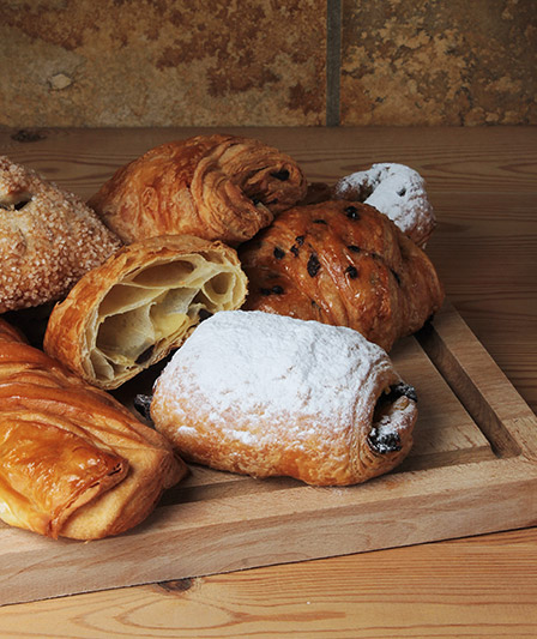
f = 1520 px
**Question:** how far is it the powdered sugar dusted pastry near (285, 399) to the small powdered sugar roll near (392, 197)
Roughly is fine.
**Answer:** 20 cm

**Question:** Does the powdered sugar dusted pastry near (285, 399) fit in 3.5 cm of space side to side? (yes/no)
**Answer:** No

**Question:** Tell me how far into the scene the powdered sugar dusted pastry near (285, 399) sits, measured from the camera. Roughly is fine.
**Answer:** 59 cm

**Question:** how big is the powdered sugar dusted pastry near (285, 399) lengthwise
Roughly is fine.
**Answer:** 10 cm

